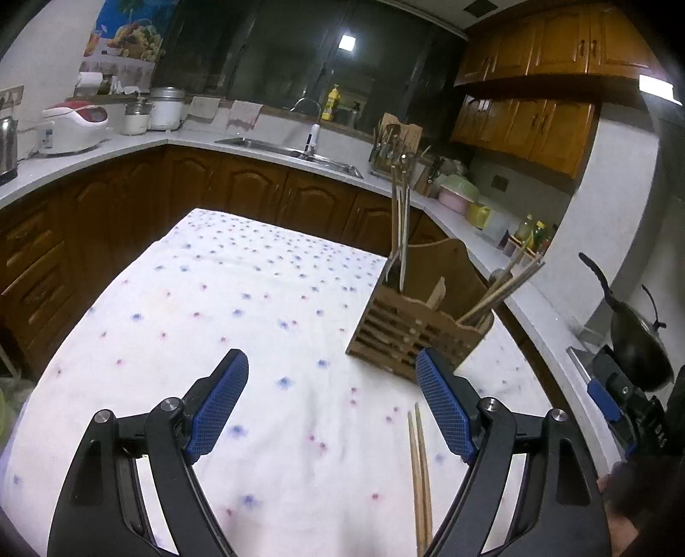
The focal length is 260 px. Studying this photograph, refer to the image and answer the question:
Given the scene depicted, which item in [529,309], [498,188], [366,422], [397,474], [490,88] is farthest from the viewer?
[498,188]

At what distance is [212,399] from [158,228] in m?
1.61

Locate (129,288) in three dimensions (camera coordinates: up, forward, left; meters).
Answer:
(-0.009, 0.293, 0.282)

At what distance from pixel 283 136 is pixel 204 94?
2.640ft

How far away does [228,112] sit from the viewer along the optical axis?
144.6cm

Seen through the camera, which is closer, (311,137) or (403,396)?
(403,396)

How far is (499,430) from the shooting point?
5.8cm

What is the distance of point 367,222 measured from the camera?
1340 millimetres

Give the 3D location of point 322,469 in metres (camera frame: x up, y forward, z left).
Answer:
(-0.176, 0.203, 0.007)

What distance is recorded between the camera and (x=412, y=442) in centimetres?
24.9

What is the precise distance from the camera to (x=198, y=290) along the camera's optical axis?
347 millimetres

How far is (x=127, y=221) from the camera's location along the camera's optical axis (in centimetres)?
98.7

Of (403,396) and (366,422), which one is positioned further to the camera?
(403,396)

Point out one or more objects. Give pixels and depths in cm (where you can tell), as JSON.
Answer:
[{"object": "sink", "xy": [290, 152]}, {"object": "rice cooker", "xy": [72, 126]}, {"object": "dark wok", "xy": [638, 343]}, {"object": "table", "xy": [214, 300], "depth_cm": 34.3}, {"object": "slatted wooden utensil holder", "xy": [410, 329], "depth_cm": 29.8}]

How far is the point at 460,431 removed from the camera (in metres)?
0.07

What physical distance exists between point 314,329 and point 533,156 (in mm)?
1212

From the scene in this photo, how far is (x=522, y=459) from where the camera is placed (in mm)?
238

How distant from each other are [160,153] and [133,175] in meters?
0.23
